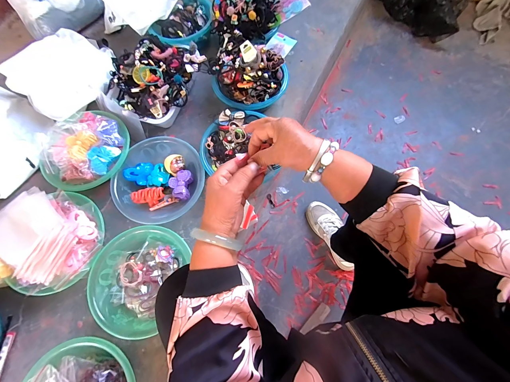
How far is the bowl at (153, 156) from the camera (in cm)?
63.5
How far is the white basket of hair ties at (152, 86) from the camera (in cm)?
69.4
